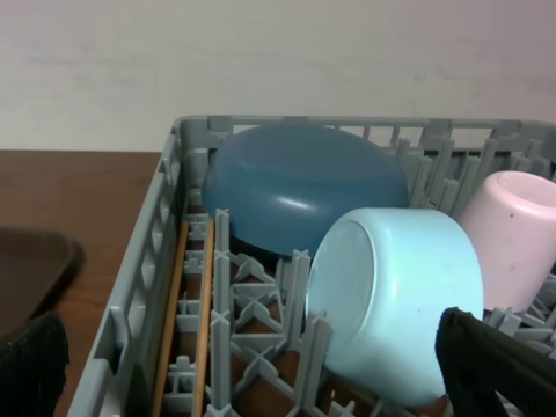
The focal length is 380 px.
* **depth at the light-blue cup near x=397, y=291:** 188 mm
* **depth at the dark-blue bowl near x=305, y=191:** 299 mm
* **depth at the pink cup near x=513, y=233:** 261 mm
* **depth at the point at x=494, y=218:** 267 mm
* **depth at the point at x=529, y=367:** 67 mm
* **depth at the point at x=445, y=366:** 94 mm
